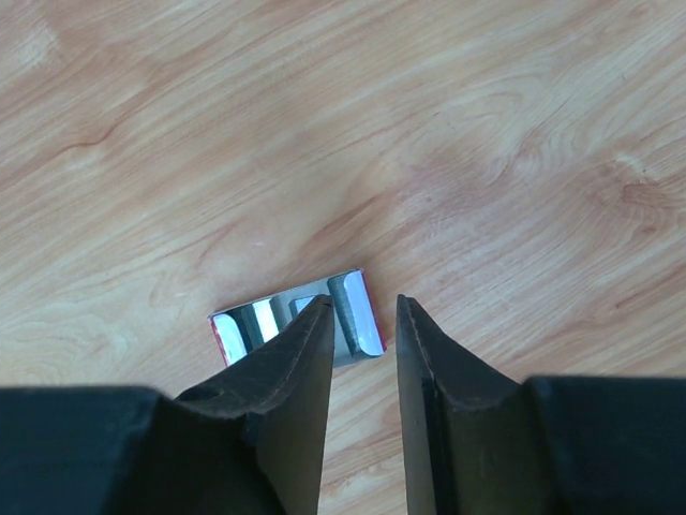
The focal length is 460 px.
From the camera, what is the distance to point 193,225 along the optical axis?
0.676 ft

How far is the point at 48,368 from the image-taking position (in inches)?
8.60

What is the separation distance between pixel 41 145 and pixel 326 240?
0.433 feet

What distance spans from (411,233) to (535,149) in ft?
0.210

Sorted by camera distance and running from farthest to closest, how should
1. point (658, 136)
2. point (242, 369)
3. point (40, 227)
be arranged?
point (40, 227)
point (658, 136)
point (242, 369)

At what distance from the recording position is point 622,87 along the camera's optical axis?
187mm

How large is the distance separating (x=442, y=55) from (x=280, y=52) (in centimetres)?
6.8

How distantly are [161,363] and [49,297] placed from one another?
2.30 inches

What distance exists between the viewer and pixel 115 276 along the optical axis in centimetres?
21.1

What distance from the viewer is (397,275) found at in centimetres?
20.3

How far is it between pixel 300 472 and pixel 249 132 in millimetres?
152

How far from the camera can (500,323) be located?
20.2 centimetres

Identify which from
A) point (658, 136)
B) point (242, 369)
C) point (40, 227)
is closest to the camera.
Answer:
point (242, 369)

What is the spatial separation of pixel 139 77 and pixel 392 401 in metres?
0.181

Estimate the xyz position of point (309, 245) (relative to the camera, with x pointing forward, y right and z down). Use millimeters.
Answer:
(204, -14, -5)

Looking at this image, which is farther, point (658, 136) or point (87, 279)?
point (87, 279)

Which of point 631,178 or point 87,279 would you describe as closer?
point 631,178

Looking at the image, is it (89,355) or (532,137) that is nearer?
(532,137)

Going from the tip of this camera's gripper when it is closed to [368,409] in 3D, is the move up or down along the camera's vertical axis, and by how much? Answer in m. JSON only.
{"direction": "down", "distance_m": 0.052}

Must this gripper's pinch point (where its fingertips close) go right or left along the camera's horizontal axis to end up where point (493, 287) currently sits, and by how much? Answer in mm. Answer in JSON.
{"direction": "right", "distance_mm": 65}

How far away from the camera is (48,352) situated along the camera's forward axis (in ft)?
0.713

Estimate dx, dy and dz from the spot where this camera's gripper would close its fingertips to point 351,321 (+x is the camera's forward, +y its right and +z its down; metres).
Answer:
(0.047, 0.002, 0.010)

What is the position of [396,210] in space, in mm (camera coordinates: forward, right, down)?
(199, 23, -20)

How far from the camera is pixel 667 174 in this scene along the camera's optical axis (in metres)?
0.190

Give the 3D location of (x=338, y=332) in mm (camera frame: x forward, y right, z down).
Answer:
(201, -2, 32)

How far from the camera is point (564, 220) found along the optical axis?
19.5 centimetres

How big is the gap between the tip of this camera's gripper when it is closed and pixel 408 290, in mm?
61
